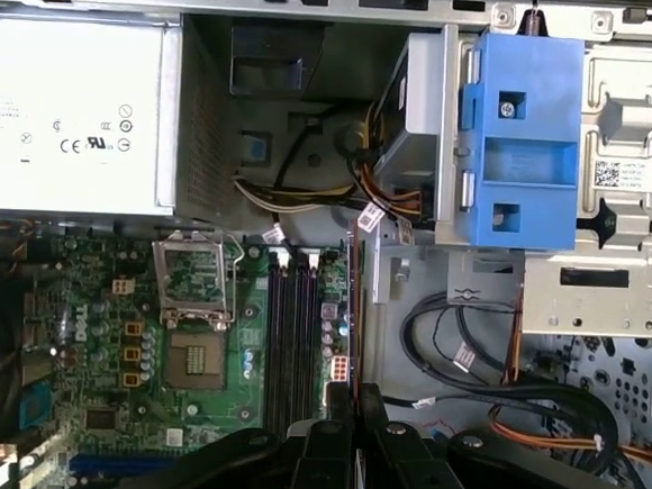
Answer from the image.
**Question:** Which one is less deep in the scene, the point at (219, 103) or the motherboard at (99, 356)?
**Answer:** the point at (219, 103)

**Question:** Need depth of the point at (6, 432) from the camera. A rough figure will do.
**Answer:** 10 inches

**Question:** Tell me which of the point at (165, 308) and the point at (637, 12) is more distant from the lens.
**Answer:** the point at (165, 308)

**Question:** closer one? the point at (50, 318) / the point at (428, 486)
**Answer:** the point at (428, 486)

